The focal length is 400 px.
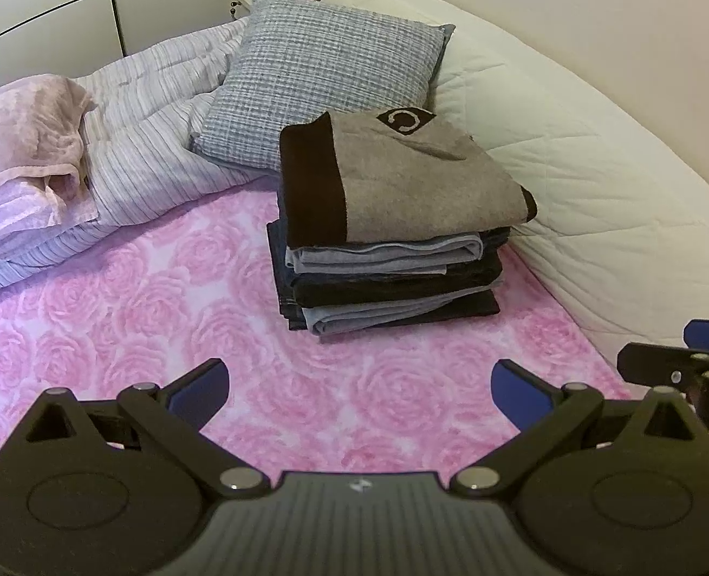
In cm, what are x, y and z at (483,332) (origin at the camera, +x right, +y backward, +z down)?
(19.1, -57.0, 6.7)

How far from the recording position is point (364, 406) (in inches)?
20.74

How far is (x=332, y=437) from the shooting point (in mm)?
504

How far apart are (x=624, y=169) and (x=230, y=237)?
2.184 ft

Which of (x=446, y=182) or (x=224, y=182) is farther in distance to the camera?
(x=224, y=182)

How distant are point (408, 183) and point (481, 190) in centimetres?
8.8

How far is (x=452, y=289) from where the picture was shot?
524 mm

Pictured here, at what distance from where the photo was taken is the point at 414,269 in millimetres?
474

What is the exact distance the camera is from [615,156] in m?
0.47

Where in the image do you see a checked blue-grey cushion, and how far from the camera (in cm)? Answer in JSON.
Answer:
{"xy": [329, 73], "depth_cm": 62.6}

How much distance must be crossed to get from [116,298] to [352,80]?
0.57 meters

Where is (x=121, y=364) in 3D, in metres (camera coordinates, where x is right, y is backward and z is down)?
(-0.371, -0.550, 0.126)

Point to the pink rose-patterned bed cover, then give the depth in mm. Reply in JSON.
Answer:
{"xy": [155, 333], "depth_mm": 585}

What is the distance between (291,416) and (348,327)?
0.485 feet

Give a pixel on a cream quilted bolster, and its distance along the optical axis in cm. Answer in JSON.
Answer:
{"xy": [589, 181], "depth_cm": 50.4}

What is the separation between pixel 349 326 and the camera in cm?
56.4

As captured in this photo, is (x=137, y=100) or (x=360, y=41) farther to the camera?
(x=137, y=100)

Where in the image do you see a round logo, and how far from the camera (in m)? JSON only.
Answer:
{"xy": [406, 128], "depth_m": 0.507}

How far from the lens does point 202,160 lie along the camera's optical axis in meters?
0.70

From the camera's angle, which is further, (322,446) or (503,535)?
(322,446)

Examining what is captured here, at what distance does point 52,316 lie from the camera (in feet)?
1.92

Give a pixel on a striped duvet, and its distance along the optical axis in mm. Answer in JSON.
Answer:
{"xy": [155, 138], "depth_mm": 664}
